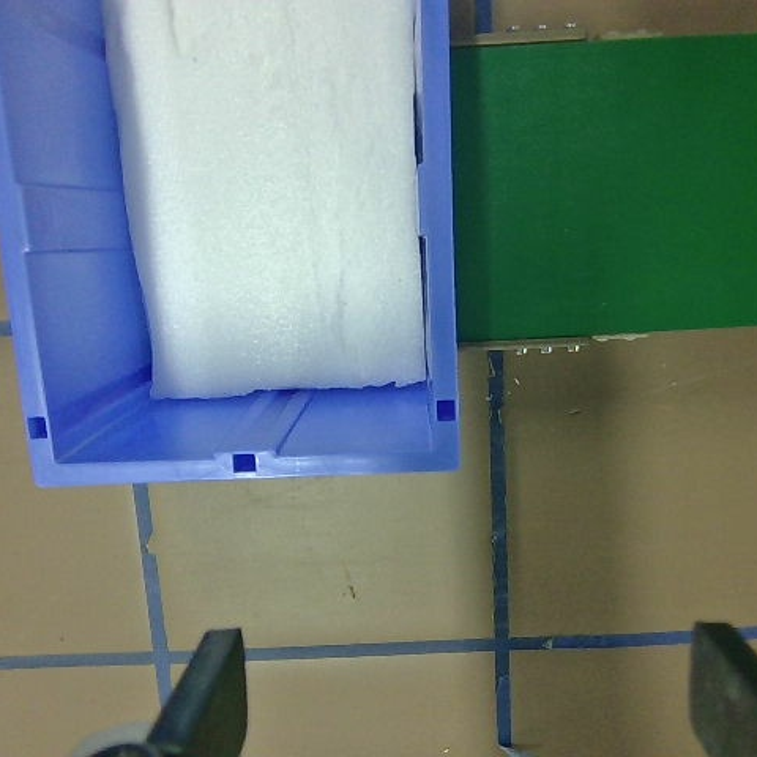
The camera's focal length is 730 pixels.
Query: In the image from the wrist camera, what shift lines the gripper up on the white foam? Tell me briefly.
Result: 93 millimetres left and 178 millimetres up, roughly.
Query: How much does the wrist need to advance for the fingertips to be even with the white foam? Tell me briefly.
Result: 271 millimetres ahead.
